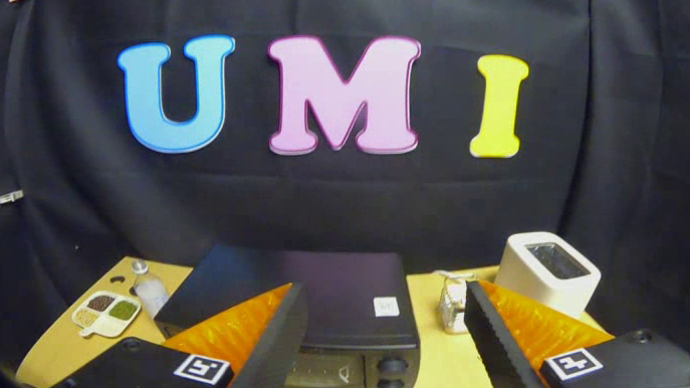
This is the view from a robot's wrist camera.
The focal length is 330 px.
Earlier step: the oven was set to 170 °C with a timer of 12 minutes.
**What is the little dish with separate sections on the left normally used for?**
Holding small portions of different foods

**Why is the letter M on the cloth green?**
The M isn't green; it's a pinkish purple.

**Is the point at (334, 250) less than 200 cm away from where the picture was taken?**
Yes.

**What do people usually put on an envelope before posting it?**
A postage stamp

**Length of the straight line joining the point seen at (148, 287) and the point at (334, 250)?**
51.2 cm.

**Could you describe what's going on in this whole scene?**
A gripper with two orange fingers faces a light wooden table that holds a dark boxy appliance, a sectioned dish, a clear container and a white bin-like box. Behind the table hangs a black cloth with large colourful letters on it.

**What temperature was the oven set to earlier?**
170 °C

